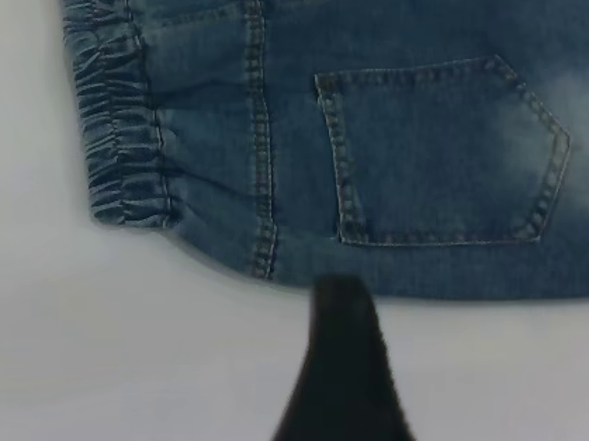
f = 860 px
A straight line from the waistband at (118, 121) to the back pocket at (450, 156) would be nineteen centimetres long.
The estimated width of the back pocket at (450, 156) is fourteen centimetres.
